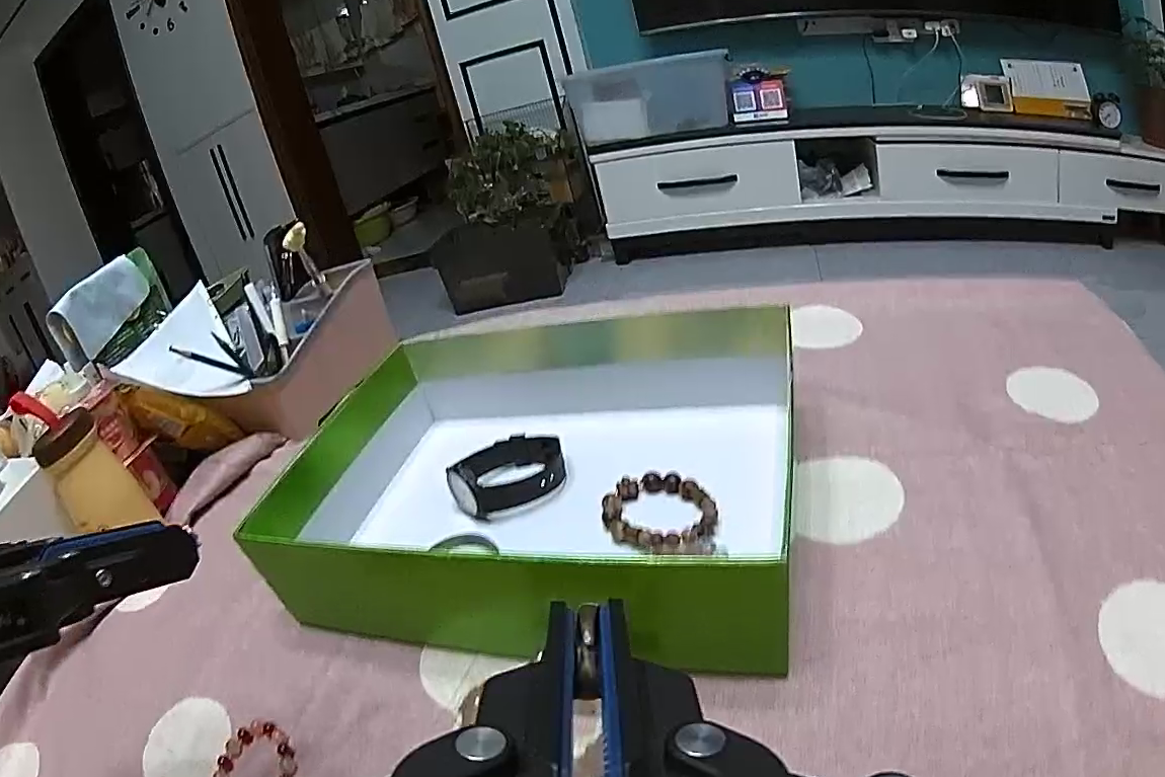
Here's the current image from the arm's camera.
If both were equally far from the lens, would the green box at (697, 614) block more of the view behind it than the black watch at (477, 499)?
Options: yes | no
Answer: yes
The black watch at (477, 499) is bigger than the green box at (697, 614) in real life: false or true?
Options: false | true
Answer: false
